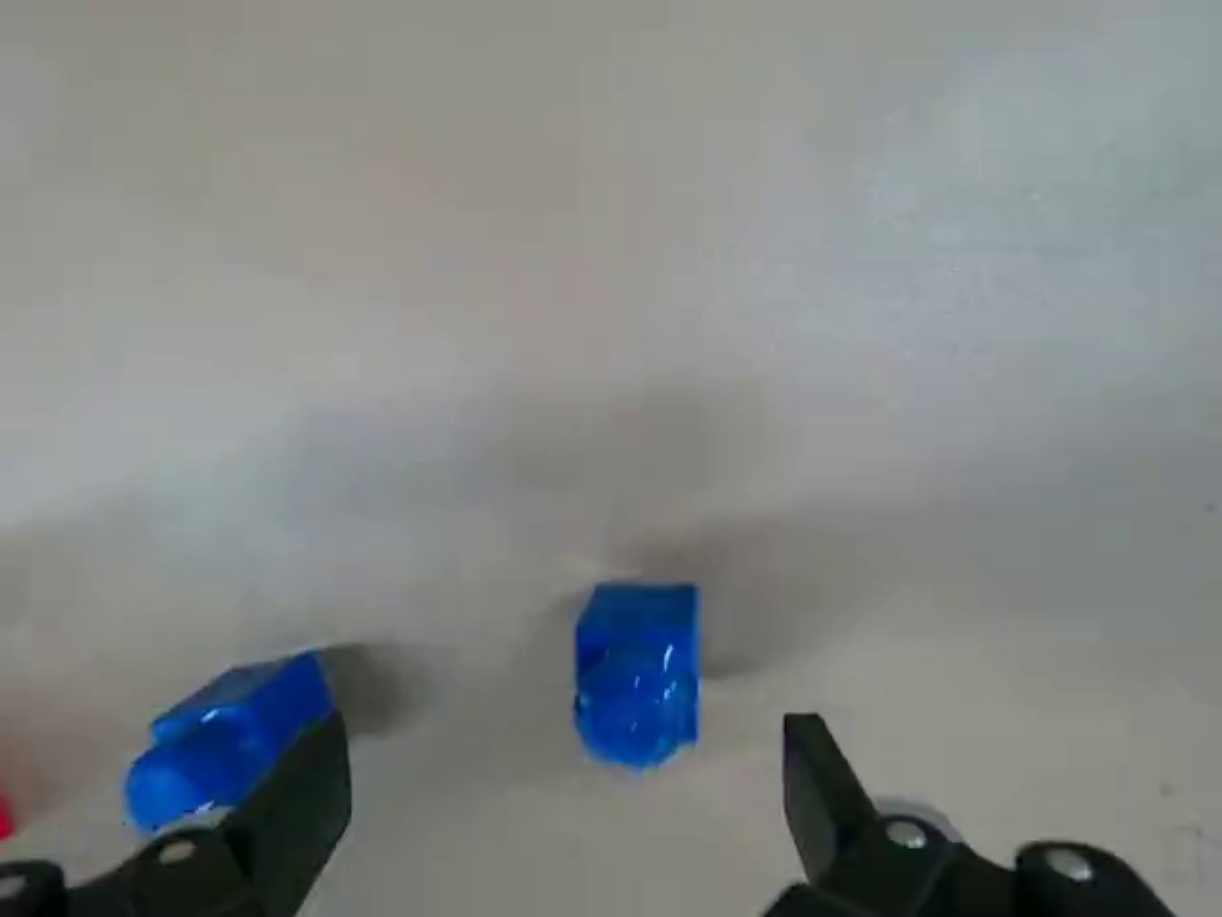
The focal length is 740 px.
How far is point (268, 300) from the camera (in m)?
0.229
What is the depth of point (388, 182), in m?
0.220
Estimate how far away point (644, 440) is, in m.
0.220
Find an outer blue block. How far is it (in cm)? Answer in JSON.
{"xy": [636, 671], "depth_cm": 17.9}
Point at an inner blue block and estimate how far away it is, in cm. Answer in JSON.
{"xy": [230, 736], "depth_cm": 20.0}
